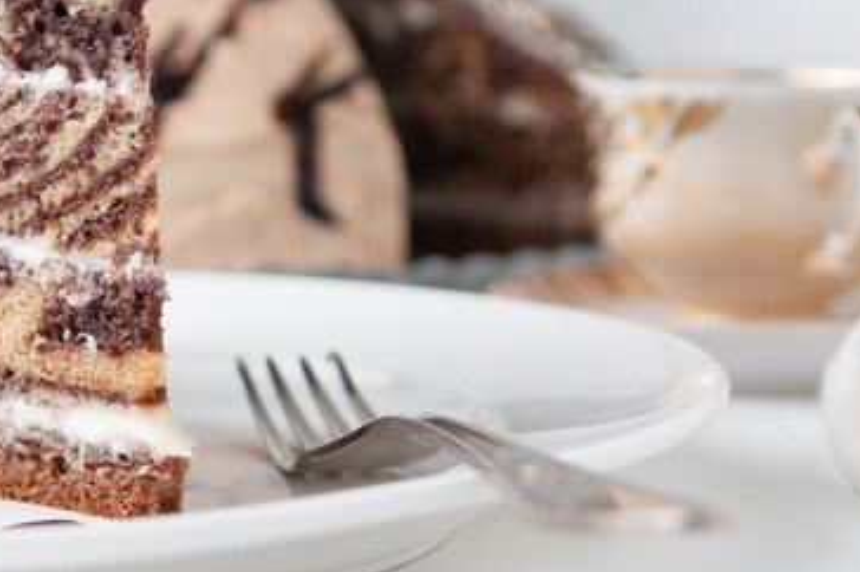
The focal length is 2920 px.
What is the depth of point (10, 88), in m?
0.688
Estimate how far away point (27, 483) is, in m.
0.686
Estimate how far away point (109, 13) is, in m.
0.670
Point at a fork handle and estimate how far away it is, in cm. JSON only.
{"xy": [561, 483], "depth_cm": 54.0}
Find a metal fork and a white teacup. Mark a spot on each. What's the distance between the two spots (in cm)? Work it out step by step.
Metal fork: at (454, 438), depth ≈ 59.4 cm
White teacup: at (757, 178), depth ≈ 83.9 cm
Difference across the image ≈ 12.0 cm
Depth difference = 83.9 - 59.4 = 24.5 cm
Distance = sqrt(difference across the image^2 + depth difference^2) = sqrt(12.0^2 + 24.5^2) = 27.3 cm
